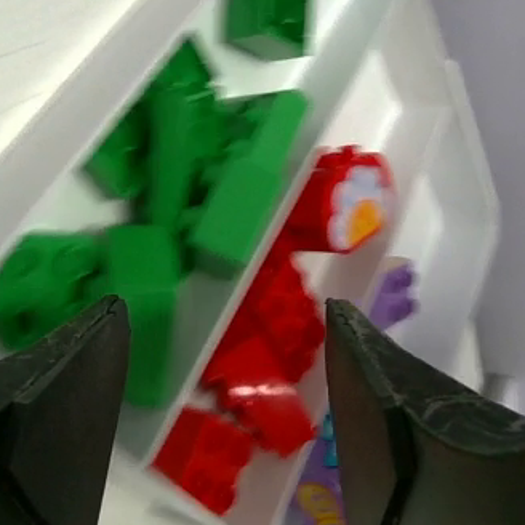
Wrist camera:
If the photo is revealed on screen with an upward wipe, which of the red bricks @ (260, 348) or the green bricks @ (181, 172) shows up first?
The red bricks.
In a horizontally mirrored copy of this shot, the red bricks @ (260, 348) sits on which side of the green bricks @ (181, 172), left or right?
Left.
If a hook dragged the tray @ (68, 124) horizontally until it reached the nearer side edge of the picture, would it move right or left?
Left.
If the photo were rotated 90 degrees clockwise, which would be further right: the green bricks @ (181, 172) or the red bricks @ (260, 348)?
The green bricks.
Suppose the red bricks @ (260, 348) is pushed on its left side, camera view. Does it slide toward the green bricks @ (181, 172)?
No.
